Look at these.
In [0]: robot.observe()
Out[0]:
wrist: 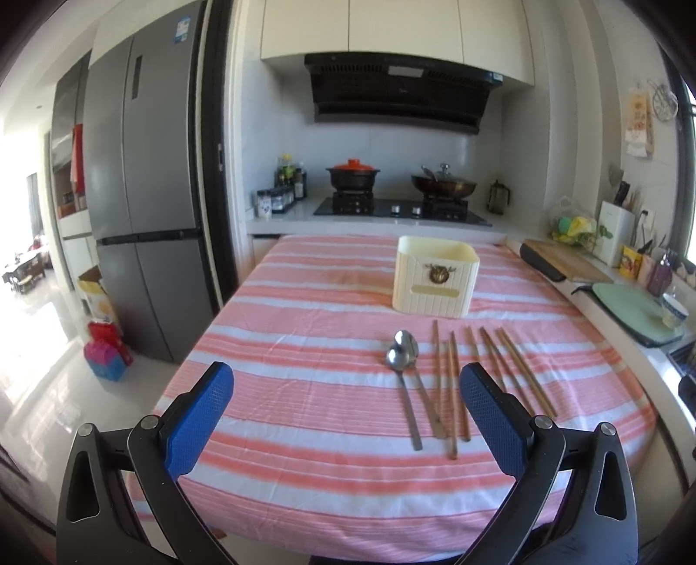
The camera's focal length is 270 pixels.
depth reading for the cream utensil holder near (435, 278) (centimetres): 47.8
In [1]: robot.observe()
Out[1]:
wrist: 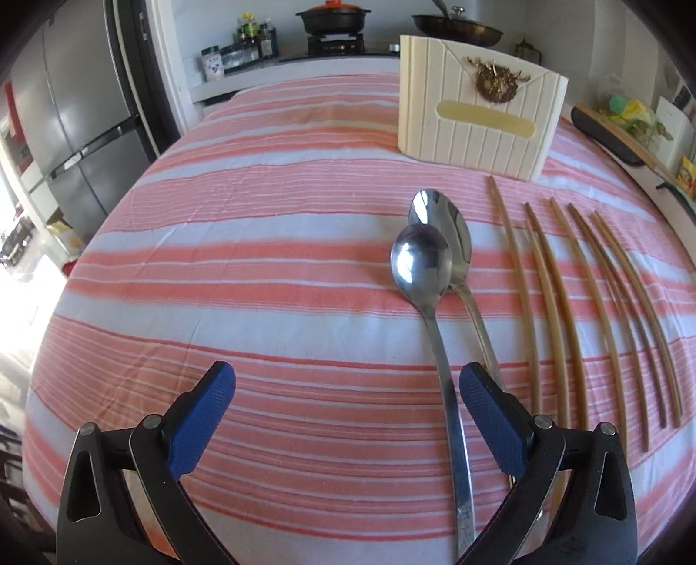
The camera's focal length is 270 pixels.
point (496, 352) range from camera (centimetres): 11.9
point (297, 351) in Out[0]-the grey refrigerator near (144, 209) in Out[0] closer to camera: point (297, 351) in Out[0]
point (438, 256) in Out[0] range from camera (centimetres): 57.2
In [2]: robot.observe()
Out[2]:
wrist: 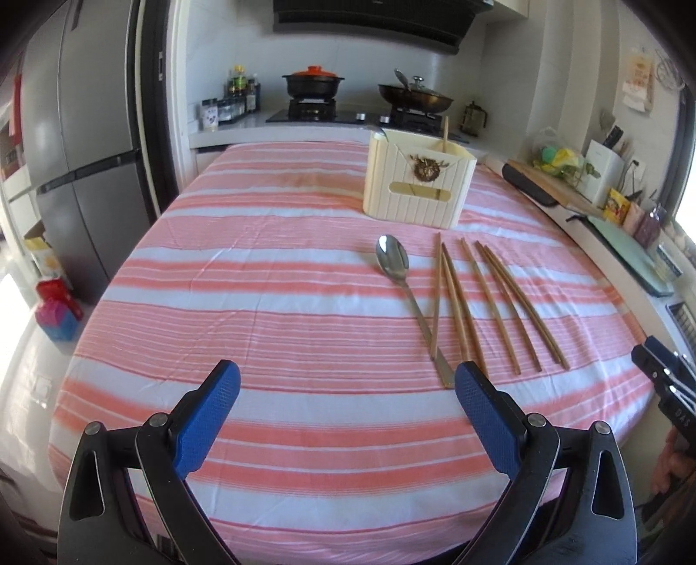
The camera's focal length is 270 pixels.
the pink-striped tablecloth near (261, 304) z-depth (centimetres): 25.8
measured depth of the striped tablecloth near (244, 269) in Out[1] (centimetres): 15.9
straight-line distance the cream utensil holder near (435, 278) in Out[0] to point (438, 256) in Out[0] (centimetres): 11.6
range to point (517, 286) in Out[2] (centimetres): 31.4
